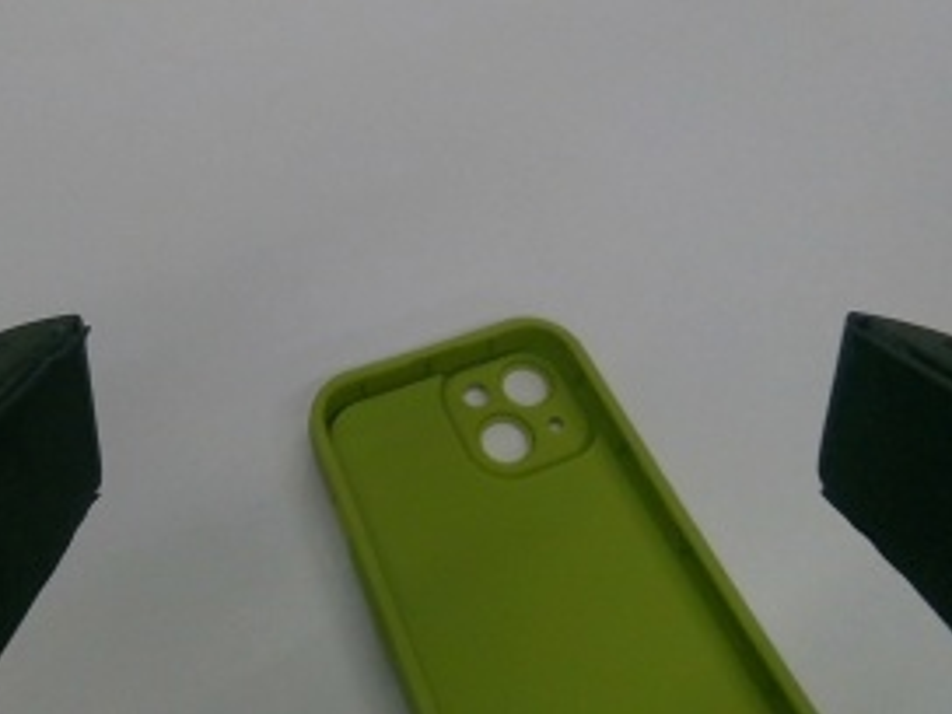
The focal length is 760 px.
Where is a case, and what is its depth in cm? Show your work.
Location: (547, 561)
Endpoints: (380, 622), (680, 504)
Apparent span = √((680 - 380)² + (622 - 504)²) = 322 px
True span ≈ 7.8 cm
Depth = focal length · true span / apparent span = 760 · 7.8 / 322 = 18.4 cm
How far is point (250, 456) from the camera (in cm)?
19.4
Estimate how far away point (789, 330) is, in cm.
22.2
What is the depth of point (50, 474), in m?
0.080
